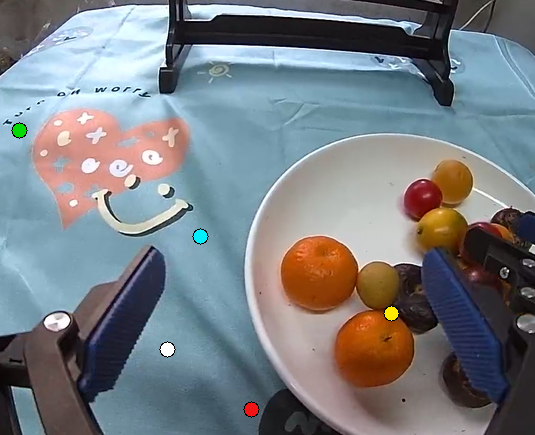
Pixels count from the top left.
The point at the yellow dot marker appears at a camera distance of 18.6 cm.
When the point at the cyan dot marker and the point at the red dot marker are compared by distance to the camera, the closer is the point at the red dot marker.
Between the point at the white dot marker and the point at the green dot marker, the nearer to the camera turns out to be the point at the white dot marker.
